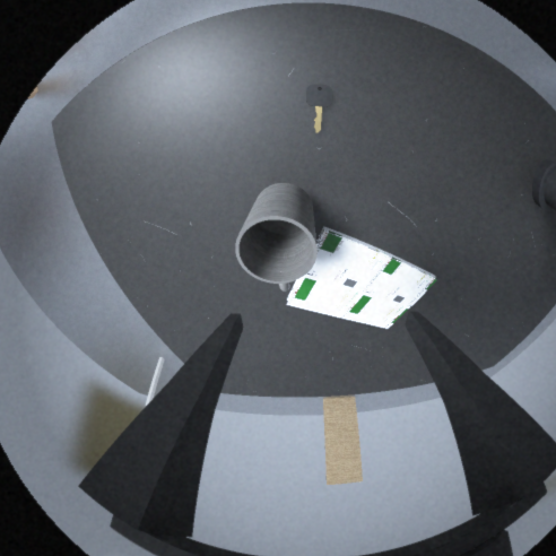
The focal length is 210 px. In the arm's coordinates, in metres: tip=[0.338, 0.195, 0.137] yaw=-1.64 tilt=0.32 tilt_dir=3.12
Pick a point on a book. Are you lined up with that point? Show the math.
Book: pixel (358, 281)
Spot straight below the gripper: (314, 204)
Error right in the image: about 0.067 m
Error up in the image: about -0.115 m
Image right, in the arm's axes = (cos(yaw), sin(yaw)) = (cos(-1.64), sin(-1.64)) = (-0.069, -0.998)
Image up, in the arm's axes = (-sin(yaw), cos(yaw)) = (0.998, -0.069)
Move = error right * image right + error up * image up = 0.067 * (-0.069, -0.998) + (-0.115) * (0.998, -0.069) = (-0.119, -0.059) m
New position = tip + move = (0.338, 0.195) + (-0.119, -0.059) = (0.219, 0.136) m
Length of the move = sqrt((-0.119)^2 + (-0.059)^2) = 0.133 m
Lined up (within 0.02 m)? 0.133 >= 0.02, so no
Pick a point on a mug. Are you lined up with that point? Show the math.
Mug: pixel (276, 239)
Spot straight below the gripper: (314, 204)
Error right in the image: about -0.046 m
Error up in the image: about -0.037 m
Image right, in the arm's axes = (cos(yaw), sin(yaw)) = (cos(-1.64), sin(-1.64)) = (-0.069, -0.998)
Image up, in the arm's axes = (-sin(yaw), cos(yaw)) = (0.998, -0.069)
Move = error right * image right + error up * image up = -0.046 * (-0.069, -0.998) + (-0.037) * (0.998, -0.069) = (-0.034, 0.048) m
New position = tip + move = (0.338, 0.195) + (-0.034, 0.048) = (0.304, 0.243) m
Length of the move = sqrt((-0.034)^2 + 0.048^2) = 0.059 m
Lined up (within 0.02 m)? 0.059 >= 0.02, so no
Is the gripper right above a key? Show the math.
Key: pixel (319, 101)
Spot straight below the gripper: (314, 204)
Error right in the image: about 0.005 m
Error up in the image: about 0.118 m
Image right, in the arm's axes = (cos(yaw), sin(yaw)) = (cos(-1.64), sin(-1.64)) = (-0.069, -0.998)
Image up, in the arm's axes = (-sin(yaw), cos(yaw)) = (0.998, -0.069)
Move = error right * image right + error up * image up = 0.005 * (-0.069, -0.998) + 0.118 * (0.998, -0.069) = (0.117, -0.013) m
New position = tip + move = (0.338, 0.195) + (0.117, -0.013) = (0.455, 0.182) m
Length of the move = sqrt(0.117^2 + (-0.013)^2) = 0.118 m
Lined up (within 0.02 m)? 0.118 >= 0.02, so no
